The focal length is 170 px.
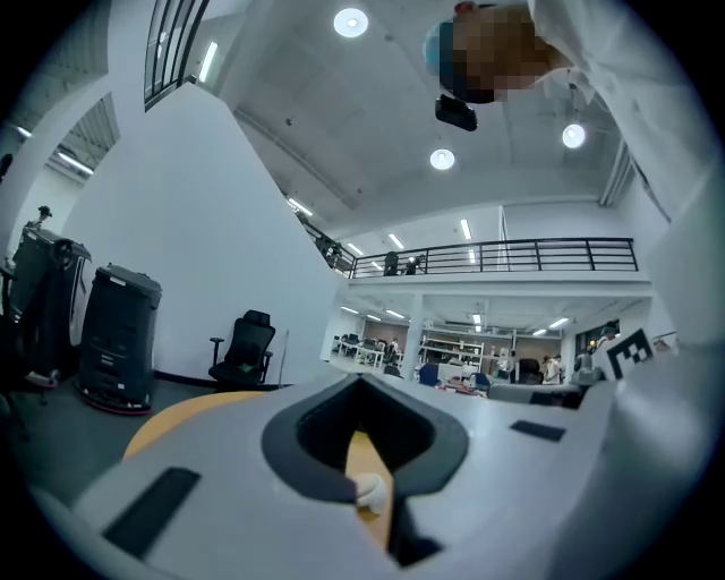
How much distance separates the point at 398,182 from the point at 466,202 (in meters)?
1.990

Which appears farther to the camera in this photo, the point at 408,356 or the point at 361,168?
the point at 361,168

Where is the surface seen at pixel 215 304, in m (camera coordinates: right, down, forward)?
(-1.574, 0.145, 1.501)

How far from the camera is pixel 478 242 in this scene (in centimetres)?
307.2

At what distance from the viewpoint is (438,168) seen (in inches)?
106.57

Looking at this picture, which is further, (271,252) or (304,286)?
(304,286)

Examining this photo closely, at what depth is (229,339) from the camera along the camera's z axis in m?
1.601

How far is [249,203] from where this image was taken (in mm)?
1732

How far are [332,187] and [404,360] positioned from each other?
5.240 meters

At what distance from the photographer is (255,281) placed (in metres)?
1.861

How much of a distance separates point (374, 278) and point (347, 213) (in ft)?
9.852

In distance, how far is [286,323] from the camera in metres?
2.186

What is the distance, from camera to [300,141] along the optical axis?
348.5 centimetres

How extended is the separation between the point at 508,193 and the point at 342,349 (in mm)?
7329

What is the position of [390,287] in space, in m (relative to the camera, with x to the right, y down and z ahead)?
(0.641, -0.081, 3.925)

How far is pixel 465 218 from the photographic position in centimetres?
443.7

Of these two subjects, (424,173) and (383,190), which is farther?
(383,190)
